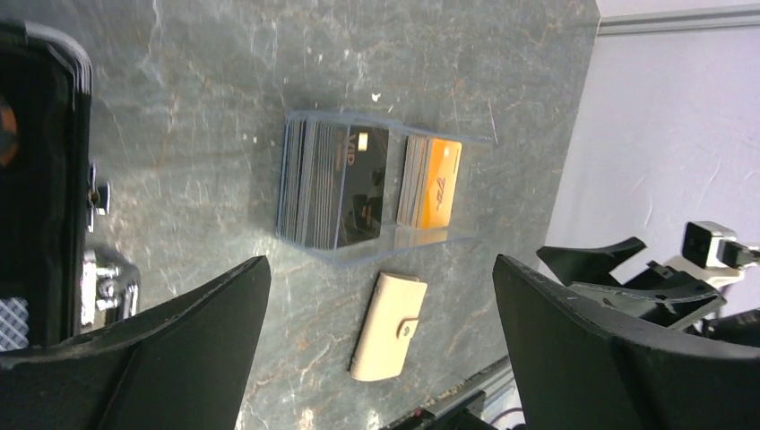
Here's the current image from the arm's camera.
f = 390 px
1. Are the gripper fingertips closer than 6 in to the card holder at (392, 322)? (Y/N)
N
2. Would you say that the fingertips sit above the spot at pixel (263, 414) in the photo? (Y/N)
Y
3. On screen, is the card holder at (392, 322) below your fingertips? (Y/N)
Y
